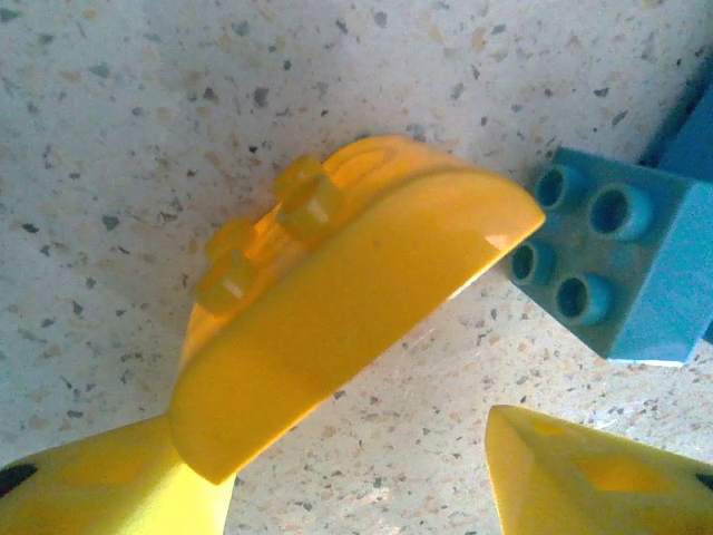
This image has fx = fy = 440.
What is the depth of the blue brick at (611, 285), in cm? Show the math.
Real size ≈ 3.2 cm
Endpoints: (596, 352), (639, 166)
Size in pixels = √((639 - 596)² + (352 - 166)²) = 191 px
Distance from the camera = focal length × real size / size in pixels = 440 × 3.2 / 191 = 7.4 cm
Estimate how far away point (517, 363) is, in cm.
11.3
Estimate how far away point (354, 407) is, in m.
0.107
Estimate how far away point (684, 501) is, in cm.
5.7
